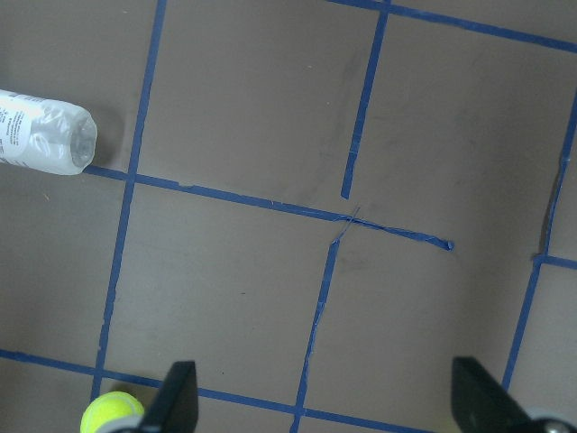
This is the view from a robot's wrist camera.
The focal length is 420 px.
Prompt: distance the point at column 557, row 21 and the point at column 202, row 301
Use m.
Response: 0.511 meters.

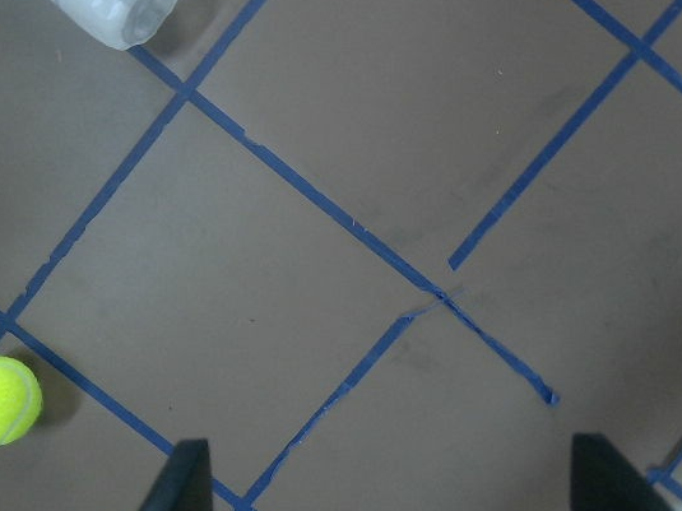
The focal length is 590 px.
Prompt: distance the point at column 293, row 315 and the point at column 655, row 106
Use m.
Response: 0.318 meters.

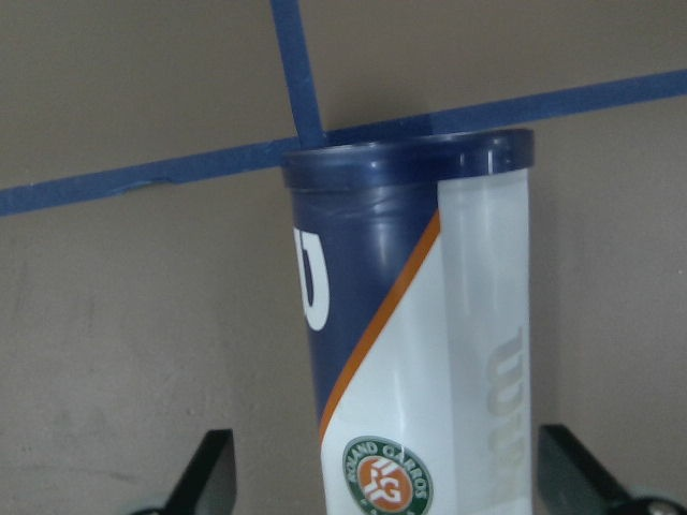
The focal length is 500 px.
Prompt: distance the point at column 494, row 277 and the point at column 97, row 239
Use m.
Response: 0.150 meters.

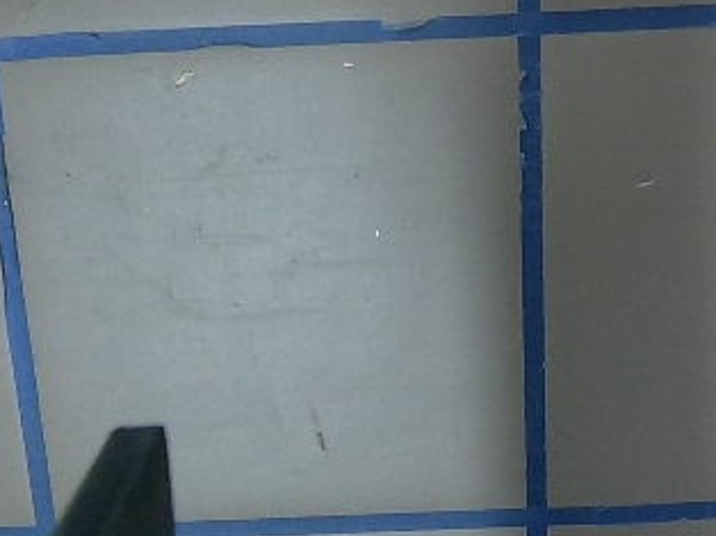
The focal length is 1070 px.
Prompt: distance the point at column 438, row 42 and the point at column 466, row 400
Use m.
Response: 0.169 meters.

